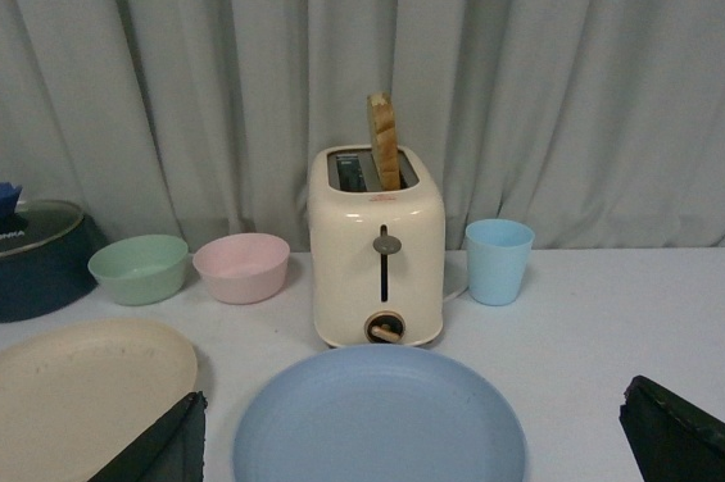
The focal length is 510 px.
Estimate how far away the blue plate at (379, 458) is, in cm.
38.2
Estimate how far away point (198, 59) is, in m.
0.56
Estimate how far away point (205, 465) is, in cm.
41.5
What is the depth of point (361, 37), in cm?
57.0
